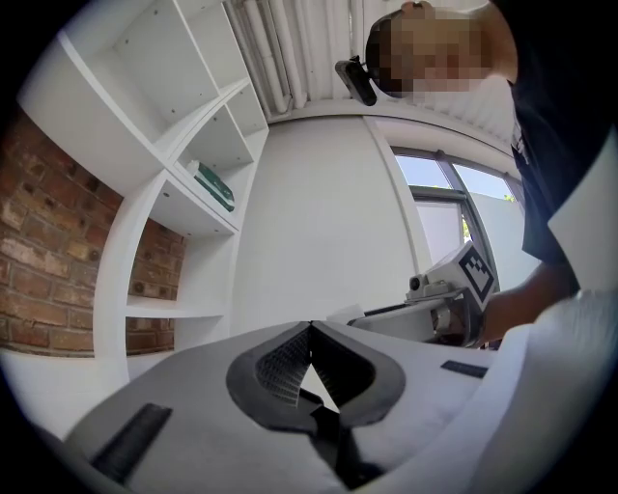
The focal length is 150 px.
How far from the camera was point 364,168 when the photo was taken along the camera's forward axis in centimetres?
95.1

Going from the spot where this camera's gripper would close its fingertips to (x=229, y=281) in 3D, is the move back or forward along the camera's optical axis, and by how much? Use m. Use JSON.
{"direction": "forward", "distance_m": 0.285}

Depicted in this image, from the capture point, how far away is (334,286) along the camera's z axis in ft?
2.29

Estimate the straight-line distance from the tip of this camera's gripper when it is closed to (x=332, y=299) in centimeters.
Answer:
61.0

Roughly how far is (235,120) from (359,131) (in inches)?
43.71

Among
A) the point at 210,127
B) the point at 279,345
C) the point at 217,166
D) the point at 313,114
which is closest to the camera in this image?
the point at 279,345

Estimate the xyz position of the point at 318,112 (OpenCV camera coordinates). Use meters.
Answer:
(0.080, -1.404, 1.208)

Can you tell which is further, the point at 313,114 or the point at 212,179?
the point at 313,114

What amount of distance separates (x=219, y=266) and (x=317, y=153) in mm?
1092

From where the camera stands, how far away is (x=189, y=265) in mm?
427

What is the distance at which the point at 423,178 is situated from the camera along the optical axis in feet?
4.26

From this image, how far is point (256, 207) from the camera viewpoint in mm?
927

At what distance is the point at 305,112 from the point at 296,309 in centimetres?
178.9

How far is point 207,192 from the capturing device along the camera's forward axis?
0.31 metres

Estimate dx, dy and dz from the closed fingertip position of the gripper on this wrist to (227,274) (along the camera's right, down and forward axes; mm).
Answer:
(-255, 31, 285)

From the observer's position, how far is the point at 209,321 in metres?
0.35

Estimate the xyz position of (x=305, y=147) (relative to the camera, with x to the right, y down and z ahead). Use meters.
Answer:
(-0.042, -0.853, 1.111)

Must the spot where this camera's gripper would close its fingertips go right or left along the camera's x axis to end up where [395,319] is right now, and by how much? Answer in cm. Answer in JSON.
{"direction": "right", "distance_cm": 6.9}

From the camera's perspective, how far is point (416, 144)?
4.402 ft

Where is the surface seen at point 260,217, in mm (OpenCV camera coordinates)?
(-321, -183, 894)

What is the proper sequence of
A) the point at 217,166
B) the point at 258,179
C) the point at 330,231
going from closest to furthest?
the point at 217,166 < the point at 330,231 < the point at 258,179

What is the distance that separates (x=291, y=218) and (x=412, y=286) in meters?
0.77

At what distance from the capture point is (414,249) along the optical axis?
0.69m

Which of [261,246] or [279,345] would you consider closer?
[279,345]

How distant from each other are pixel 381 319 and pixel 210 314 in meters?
0.38

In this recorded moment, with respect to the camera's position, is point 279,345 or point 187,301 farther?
point 187,301

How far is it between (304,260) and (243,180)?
47.5 cm
